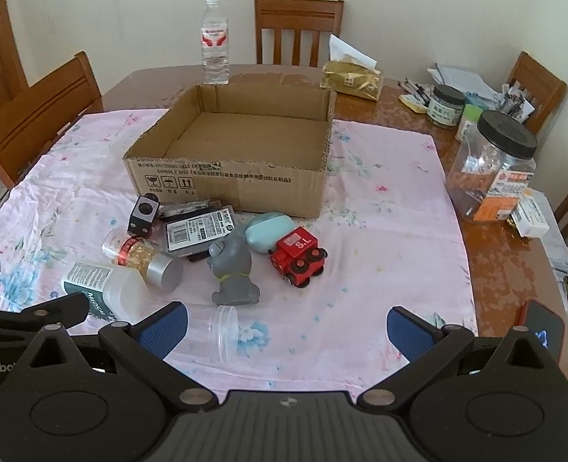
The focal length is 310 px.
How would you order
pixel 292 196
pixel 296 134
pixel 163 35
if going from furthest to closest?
pixel 163 35
pixel 296 134
pixel 292 196

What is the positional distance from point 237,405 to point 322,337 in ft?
0.798

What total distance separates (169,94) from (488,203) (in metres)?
0.674

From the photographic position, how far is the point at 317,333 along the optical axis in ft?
0.934

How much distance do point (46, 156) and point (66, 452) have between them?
66.0cm

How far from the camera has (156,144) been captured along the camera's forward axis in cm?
41.5

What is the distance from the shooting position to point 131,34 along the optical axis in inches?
47.96

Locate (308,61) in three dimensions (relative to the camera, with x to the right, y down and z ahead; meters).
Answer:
(0.108, -0.765, 1.252)

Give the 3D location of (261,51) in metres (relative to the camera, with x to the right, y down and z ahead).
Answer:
(-0.101, -0.801, 1.217)

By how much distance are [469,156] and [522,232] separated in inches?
5.36

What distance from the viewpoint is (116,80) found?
4.653 feet

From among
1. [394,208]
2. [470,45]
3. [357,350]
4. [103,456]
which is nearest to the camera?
[103,456]

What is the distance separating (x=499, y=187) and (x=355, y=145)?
0.243 meters

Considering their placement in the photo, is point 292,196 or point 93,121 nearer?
point 292,196

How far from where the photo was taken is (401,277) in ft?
1.072

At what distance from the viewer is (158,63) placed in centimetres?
134.8

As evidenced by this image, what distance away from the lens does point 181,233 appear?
339 millimetres

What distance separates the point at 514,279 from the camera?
32.2 cm

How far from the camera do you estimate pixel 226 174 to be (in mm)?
340

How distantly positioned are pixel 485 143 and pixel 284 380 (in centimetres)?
35.7

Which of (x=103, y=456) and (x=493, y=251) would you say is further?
(x=493, y=251)

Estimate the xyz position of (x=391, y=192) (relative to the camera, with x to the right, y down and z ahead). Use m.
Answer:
(0.152, -0.055, 0.420)

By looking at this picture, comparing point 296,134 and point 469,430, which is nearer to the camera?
point 469,430
